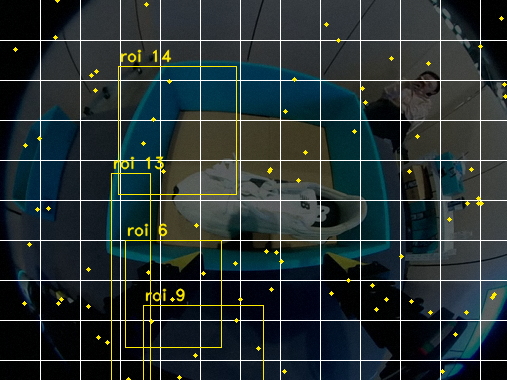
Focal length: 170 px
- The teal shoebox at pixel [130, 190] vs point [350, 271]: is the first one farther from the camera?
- Yes
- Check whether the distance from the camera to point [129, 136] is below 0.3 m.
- Yes
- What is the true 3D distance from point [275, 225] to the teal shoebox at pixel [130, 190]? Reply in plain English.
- Roughly 0.196 m.
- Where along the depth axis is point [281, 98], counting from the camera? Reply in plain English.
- Approximately 0.295 m.
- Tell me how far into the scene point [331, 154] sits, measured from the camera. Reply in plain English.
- That's 0.360 m.
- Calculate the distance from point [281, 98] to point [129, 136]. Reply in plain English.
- About 0.279 m apart.
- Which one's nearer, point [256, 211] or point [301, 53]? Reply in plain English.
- Point [256, 211], I think.
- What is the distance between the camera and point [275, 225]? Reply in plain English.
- 0.205 m from the camera.
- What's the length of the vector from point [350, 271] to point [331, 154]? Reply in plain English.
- I'd say 0.336 m.
